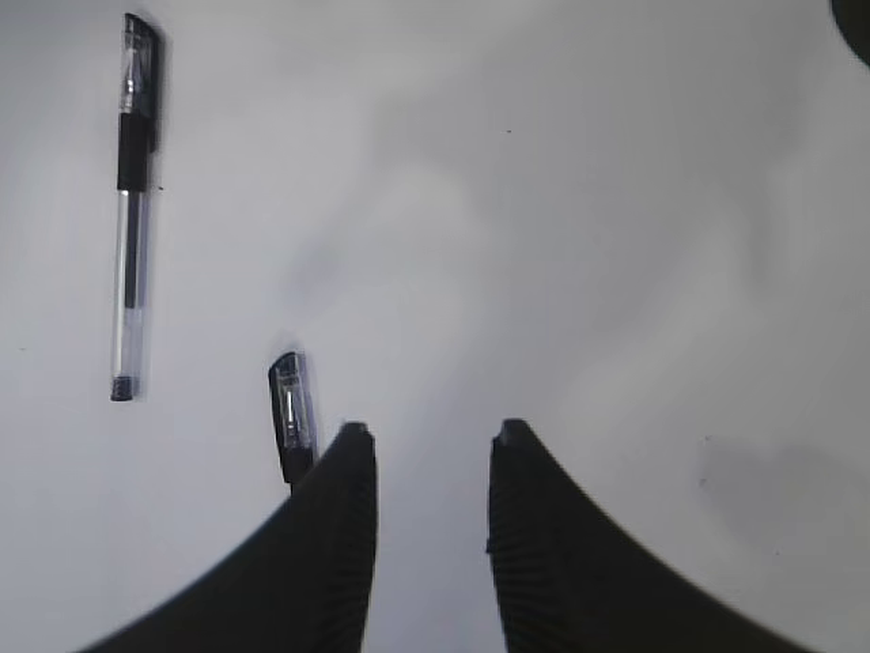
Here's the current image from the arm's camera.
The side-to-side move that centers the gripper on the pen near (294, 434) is 53 millimetres left.
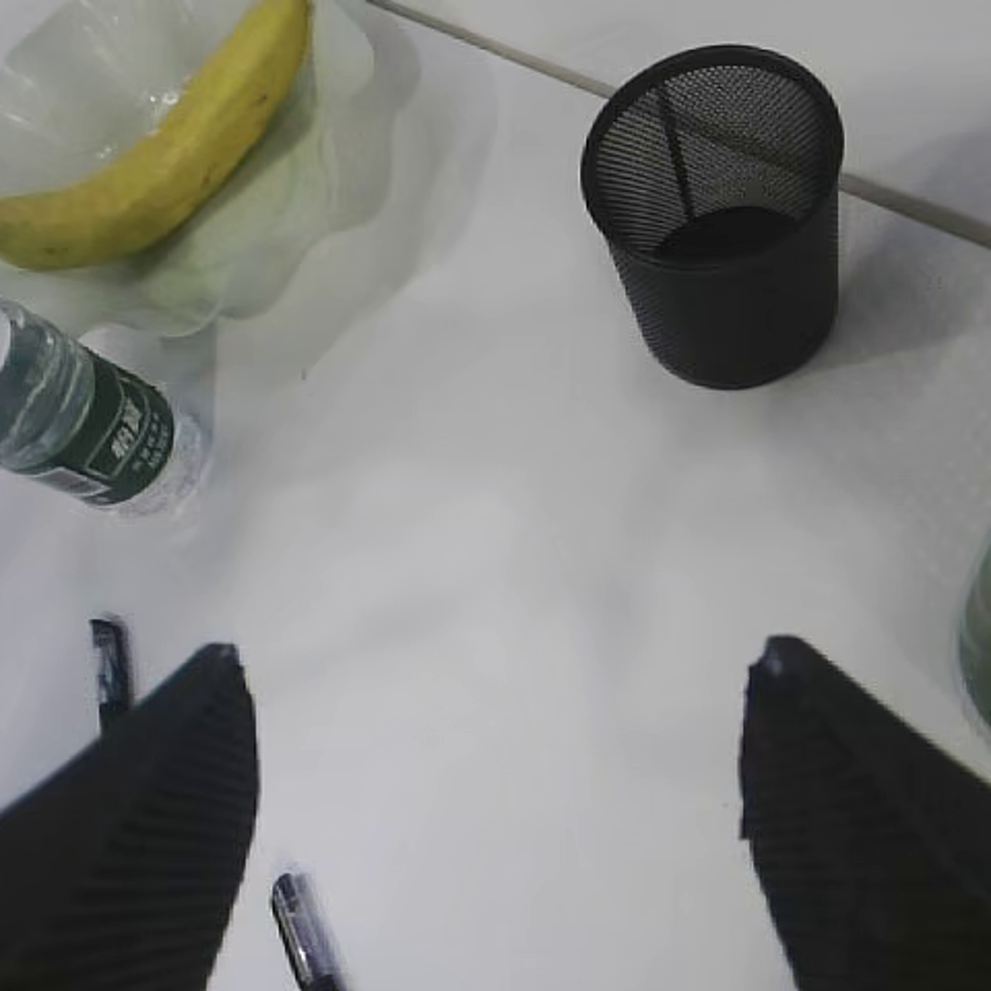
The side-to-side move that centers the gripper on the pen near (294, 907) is 73 millimetres left.
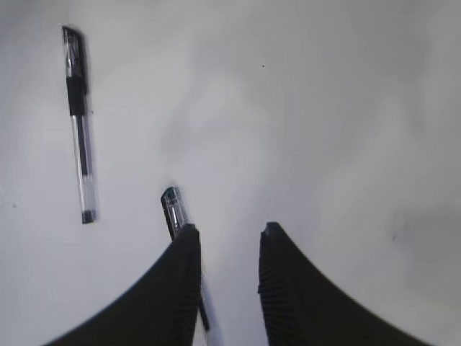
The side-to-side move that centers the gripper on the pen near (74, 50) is 112 millimetres left.
